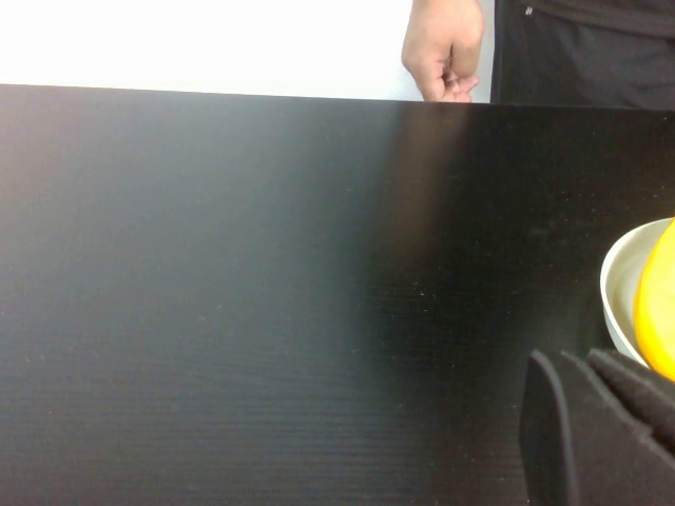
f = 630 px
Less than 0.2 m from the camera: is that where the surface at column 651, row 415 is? Yes
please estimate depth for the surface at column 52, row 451 0.312 m
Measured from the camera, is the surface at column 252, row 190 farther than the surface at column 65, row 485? Yes
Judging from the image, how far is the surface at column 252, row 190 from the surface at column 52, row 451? 0.228 m
